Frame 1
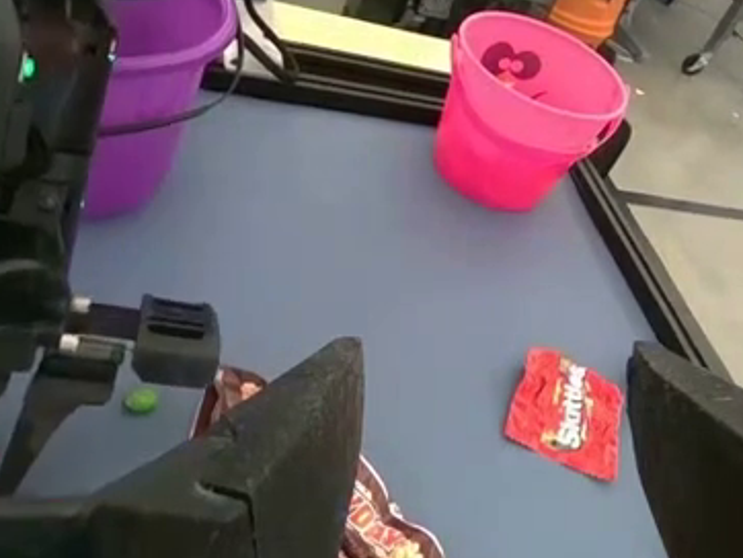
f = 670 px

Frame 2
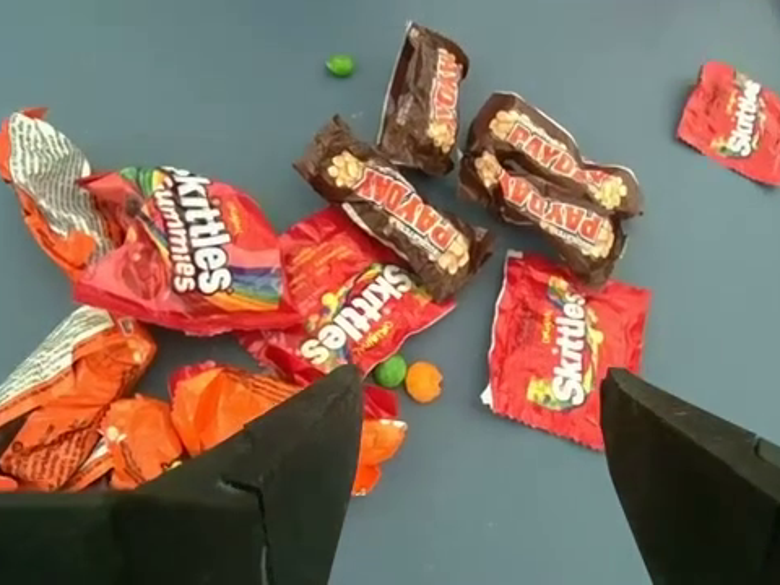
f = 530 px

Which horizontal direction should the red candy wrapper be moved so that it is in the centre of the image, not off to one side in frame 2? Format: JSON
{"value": "left"}
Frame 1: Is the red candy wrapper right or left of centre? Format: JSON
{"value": "right"}
